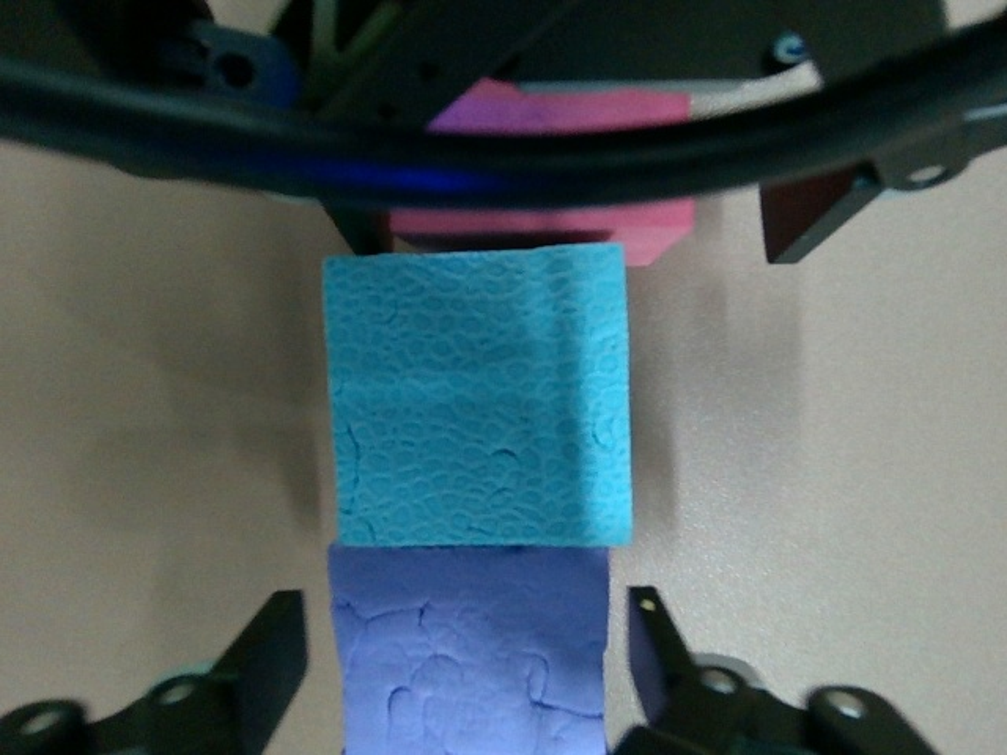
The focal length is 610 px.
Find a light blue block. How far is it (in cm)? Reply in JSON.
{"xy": [480, 362], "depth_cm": 11.7}
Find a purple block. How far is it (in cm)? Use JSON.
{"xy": [474, 645], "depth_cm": 12.4}
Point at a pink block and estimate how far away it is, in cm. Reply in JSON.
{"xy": [494, 109], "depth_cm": 11.7}
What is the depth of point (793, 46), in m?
0.09
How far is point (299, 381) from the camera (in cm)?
18.4
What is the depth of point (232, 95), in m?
0.09
